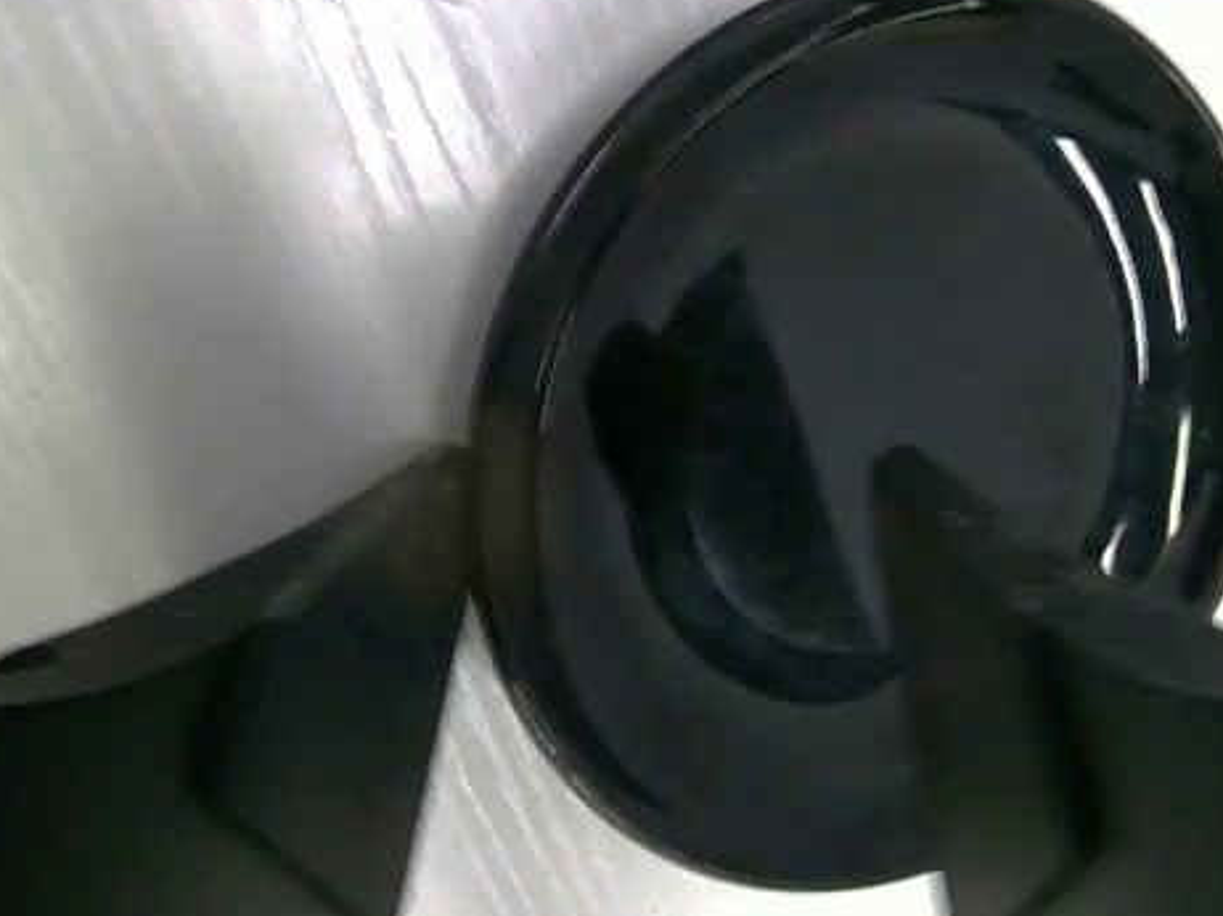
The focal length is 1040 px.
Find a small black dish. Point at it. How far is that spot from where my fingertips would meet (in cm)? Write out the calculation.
Where the fingertips would meet: pixel (671, 469), depth ~ 14.9 cm
Small black dish: pixel (925, 207), depth ~ 16.0 cm
Ahead = object depth - fingertip depth = 16.0 - 14.9 = 1.1 cm
Right of the fingertips ~ 3.9 cm
Down from the fingertips ~ -3.9 cm
Distance = sqrt(ahead**2 + right**2 + down**2) = sqrt(1.1**2 + 3.9**2 + (-3.9)**2) = 5.6 cm
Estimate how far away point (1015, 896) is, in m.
0.085
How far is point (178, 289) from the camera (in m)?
0.132
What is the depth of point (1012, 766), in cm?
8.4
